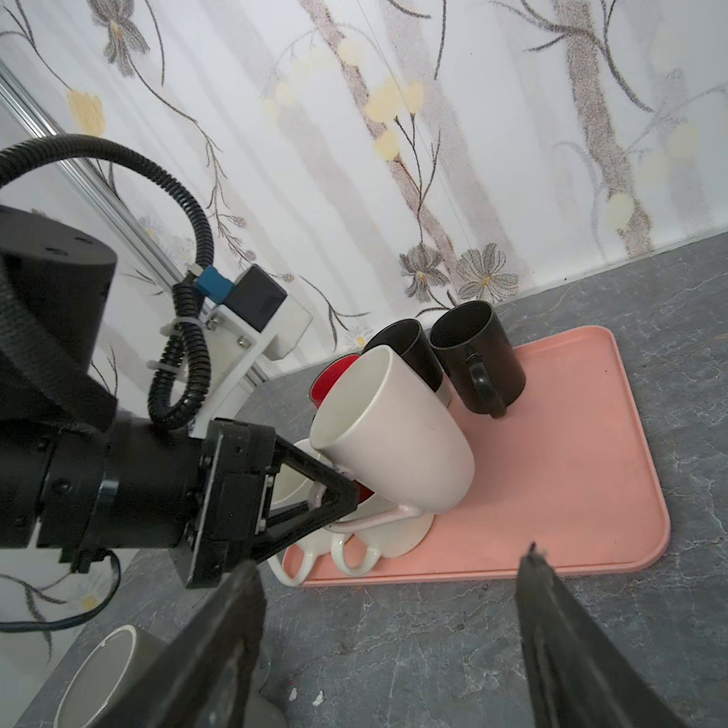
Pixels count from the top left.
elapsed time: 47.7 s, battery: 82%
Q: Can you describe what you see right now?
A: A black robot gripper is holding a white mug by its handle over a pink tray with other mugs on it, on a grey surface in front of a wall patterned with trees and flowers.
Q: How far ahead of the fingertips, in the direction they point, is the pink tray at <577, 492>?
A: 196 mm
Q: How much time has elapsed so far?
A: 47.7 seconds have elapsed so far.
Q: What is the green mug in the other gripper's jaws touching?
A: That mug is white, not green.
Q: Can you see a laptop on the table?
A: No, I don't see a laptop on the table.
Q: Give me the fingertip distance to the white mug at <392, 434>.
A: 156 mm
Q: right shift needed to reach the pink tray at <577, 492>? (Y/N)
A: Y
